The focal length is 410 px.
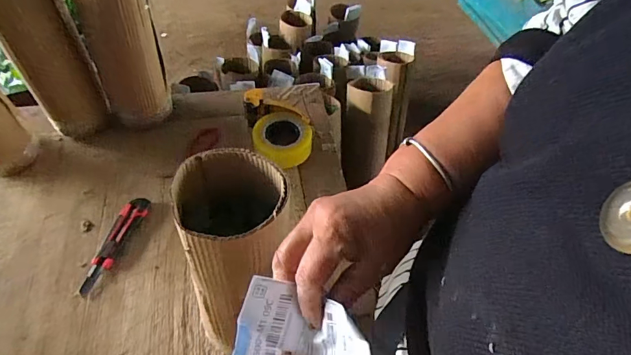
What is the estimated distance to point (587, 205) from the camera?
214 mm

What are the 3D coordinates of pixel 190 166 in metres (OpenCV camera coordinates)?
(-0.131, -0.012, 0.429)

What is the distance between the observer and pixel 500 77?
319mm

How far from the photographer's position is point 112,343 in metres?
0.602

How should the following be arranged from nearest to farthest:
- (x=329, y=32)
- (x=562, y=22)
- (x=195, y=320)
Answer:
(x=562, y=22)
(x=195, y=320)
(x=329, y=32)

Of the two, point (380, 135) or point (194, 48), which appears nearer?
point (380, 135)

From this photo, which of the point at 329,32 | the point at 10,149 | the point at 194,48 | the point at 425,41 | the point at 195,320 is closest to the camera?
the point at 195,320

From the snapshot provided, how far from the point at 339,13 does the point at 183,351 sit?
135.2 cm

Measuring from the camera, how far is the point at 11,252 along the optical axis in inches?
26.20

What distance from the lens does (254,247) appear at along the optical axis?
0.382 meters

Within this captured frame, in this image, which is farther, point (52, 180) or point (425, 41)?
point (425, 41)

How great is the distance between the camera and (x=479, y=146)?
302 millimetres

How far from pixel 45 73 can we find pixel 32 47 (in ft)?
0.160

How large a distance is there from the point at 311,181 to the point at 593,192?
23.74 inches

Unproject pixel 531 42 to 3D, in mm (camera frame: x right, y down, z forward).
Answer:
(172, -107, 324)

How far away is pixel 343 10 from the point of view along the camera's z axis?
156.3 cm

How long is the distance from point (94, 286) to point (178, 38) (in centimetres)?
156.8

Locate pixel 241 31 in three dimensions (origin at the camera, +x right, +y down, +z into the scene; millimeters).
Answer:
(-383, -754, 2104)

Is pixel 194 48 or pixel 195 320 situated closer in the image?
pixel 195 320

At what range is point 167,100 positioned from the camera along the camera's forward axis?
821 millimetres

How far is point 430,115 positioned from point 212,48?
110.9cm

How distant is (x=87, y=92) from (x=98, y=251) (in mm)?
289

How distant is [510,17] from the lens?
1.693 metres
